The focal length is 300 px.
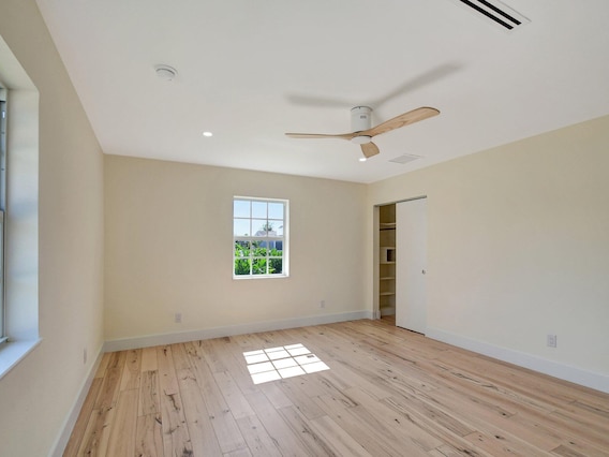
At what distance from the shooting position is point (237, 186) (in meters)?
4.63

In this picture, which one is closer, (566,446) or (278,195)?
(566,446)

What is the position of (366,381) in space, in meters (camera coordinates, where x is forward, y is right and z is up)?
(3.02, 0.61, -1.51)

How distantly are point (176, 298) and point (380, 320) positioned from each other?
138 inches

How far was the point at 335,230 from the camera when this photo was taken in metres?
5.45

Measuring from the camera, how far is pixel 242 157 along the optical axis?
4031 millimetres

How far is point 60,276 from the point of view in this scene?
192 centimetres

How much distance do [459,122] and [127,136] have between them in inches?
135

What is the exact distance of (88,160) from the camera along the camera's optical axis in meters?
2.84

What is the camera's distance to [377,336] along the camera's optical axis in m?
4.55

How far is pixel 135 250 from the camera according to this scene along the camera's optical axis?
398 cm

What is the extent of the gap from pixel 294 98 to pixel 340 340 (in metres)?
3.27

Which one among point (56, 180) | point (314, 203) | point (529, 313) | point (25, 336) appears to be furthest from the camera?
point (314, 203)

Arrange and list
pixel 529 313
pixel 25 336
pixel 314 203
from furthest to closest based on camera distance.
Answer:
pixel 314 203
pixel 529 313
pixel 25 336

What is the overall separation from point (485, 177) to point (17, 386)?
448 cm

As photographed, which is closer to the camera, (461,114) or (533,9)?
(533,9)

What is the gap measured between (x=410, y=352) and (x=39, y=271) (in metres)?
3.80

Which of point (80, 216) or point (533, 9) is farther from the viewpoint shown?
point (80, 216)

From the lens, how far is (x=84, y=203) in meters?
2.64

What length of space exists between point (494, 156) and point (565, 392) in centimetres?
253

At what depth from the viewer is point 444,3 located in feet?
4.97

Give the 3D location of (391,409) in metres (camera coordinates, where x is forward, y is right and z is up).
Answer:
(2.50, 0.71, -1.48)

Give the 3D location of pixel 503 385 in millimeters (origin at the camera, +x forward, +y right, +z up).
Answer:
(2934, 1896, -1500)
